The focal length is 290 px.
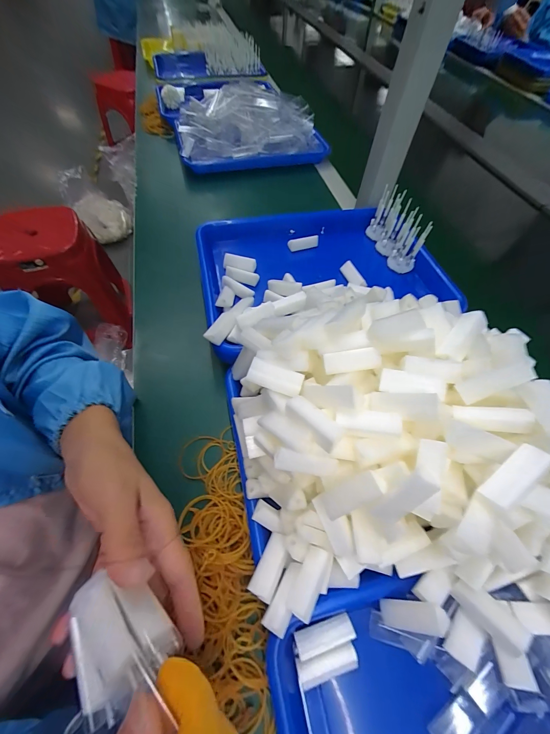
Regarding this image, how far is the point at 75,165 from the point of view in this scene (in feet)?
4.59

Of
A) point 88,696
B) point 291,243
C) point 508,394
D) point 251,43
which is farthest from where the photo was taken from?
point 251,43

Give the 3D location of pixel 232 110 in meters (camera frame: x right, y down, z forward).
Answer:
(-0.095, -0.571, 0.636)

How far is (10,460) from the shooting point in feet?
0.70

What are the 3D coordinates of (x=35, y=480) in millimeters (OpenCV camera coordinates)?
(-192, 91, 228)

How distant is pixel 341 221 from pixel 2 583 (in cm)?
57.1

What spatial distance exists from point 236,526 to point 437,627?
0.552 ft

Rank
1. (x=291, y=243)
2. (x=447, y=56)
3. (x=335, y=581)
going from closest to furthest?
1. (x=335, y=581)
2. (x=291, y=243)
3. (x=447, y=56)

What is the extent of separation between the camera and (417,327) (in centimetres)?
22.7

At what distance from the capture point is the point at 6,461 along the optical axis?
0.21m

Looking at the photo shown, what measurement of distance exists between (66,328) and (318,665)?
39.4cm

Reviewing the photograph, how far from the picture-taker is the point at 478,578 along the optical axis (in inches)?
7.80

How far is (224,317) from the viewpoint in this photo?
0.34m

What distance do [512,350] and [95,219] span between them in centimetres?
190.4

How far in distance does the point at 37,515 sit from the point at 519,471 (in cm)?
34.9

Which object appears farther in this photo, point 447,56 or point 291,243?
point 447,56

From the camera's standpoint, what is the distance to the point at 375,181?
0.53m

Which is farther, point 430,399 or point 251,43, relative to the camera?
point 251,43

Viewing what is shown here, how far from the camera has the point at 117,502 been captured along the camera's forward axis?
0.18 metres

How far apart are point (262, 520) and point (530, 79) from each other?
174.2cm

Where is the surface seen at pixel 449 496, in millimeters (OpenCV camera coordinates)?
(120, 89, 196)

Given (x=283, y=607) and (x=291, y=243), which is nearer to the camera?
(x=283, y=607)

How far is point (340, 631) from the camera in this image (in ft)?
0.73
